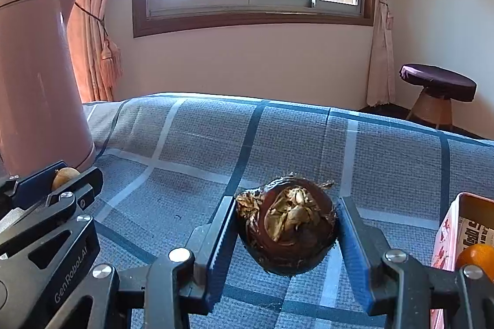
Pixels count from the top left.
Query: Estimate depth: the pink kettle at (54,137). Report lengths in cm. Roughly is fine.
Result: Roughly 22 cm from the viewpoint.
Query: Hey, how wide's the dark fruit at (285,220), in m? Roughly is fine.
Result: Approximately 0.04 m.
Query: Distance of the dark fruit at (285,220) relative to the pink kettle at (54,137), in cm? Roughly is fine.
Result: It comes to 29 cm.
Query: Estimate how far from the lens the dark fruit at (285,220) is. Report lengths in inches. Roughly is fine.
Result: 4 in or so.
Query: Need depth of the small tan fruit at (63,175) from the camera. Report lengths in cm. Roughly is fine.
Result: I'd say 12 cm.
